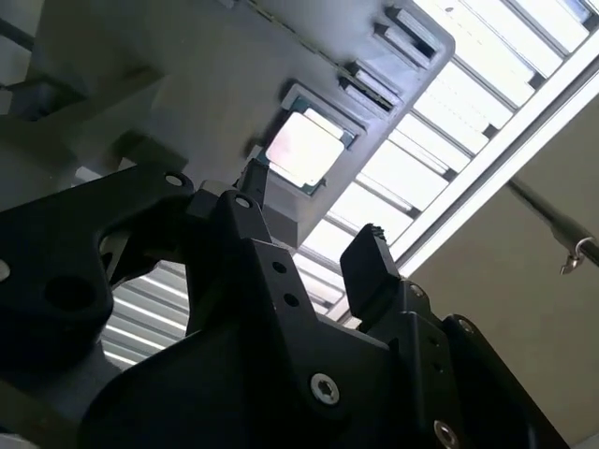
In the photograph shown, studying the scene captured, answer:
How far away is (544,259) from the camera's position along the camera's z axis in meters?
1.348

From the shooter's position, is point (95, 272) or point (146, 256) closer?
point (95, 272)

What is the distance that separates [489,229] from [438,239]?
1119 mm

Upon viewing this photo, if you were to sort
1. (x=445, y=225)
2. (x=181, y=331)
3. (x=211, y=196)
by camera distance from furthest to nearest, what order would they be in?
1. (x=181, y=331)
2. (x=445, y=225)
3. (x=211, y=196)

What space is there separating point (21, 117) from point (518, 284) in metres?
1.593

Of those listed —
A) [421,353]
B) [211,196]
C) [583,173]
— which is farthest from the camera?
[583,173]

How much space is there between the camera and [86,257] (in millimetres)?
69

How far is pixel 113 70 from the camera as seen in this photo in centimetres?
23.2

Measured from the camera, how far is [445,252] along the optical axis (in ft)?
4.393

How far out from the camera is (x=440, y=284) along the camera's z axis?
1420 millimetres

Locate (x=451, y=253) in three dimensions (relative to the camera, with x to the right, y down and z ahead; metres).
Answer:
(0.556, 0.110, 1.343)

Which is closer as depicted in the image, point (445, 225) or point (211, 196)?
point (211, 196)

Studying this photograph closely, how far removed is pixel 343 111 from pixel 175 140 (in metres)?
0.117

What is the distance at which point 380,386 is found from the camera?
0.077 m

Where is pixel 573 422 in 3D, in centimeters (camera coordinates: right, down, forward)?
(148.0, 107.2, 197.9)

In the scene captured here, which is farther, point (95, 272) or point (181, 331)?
point (181, 331)

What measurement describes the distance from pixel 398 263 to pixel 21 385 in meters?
0.300

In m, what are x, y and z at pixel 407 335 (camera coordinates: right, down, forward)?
(0.027, 0.028, 0.092)

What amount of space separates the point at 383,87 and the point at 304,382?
19.7 centimetres

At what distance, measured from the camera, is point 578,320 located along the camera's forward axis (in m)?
1.517

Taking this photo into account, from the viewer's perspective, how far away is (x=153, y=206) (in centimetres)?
9.4

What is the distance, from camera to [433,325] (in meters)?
0.099

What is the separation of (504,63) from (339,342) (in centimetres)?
23.9
